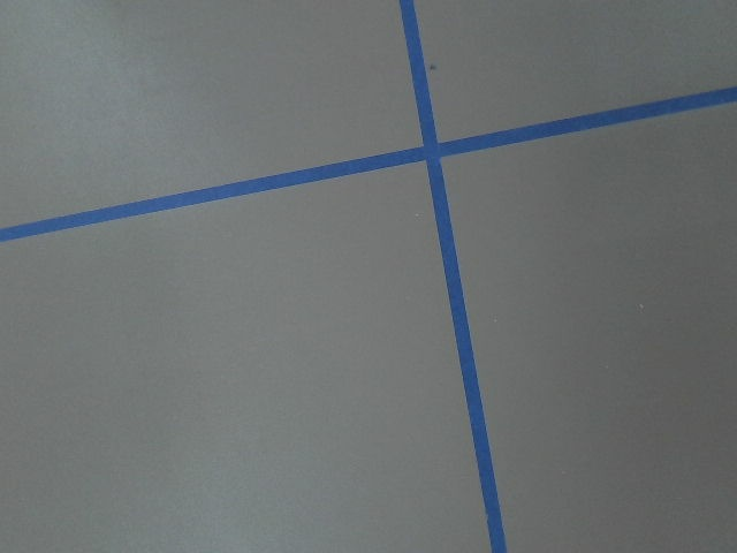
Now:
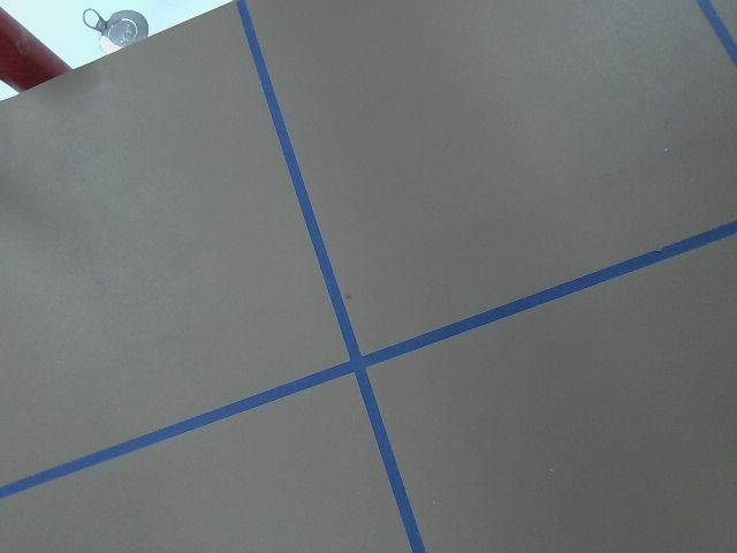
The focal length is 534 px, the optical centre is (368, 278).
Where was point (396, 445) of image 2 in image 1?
[462, 252]
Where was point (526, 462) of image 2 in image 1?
[613, 293]
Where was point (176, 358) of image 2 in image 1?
[208, 113]
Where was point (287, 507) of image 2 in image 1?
[323, 302]
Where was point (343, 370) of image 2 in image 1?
[413, 156]
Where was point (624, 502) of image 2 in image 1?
[716, 353]
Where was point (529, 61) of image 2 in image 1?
out of view
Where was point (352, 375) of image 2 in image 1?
[423, 163]
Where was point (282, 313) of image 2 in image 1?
[347, 77]
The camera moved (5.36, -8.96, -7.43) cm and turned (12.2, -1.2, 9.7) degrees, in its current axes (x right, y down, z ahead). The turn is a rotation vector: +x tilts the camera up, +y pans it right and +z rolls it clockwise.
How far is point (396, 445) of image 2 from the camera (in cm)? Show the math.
Match in image 1: (462, 252)
Lens distortion: small
Without the rotation = (462, 252) rotated by (-12.2, 1.2, -9.7) degrees = (478, 349)
Parallax in y = 349 - 445 = -96 px
Pixels from centre = 349 - 278 = 71 px
Depth = (focal length * move down - pixels from centre * move ahead) / parallax = (534 * (-8.96) - 71 * (-7.43)) / (-96) = (-4784.64 - (-527.53)) / (-96) = -4257.11 / (-96) = 44.3 cm
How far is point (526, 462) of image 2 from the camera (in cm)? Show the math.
Match in image 1: (613, 293)
Lens distortion: small
Without the rotation = (613, 293) rotated by (-12.2, 1.2, -9.7) degrees = (641, 365)
Parallax in x = 641 - 526 = 115 px
Pixels from centre = 641 - 368 = 273 px
Depth = (focal length * move right - pixels from centre * move ahead) / parallax = (534 * 5.36 - 273 * (-7.43)) / 115 = (2862.24 - (-2028.39)) / 115 = 4890.63 / 115 = 42.5 cm
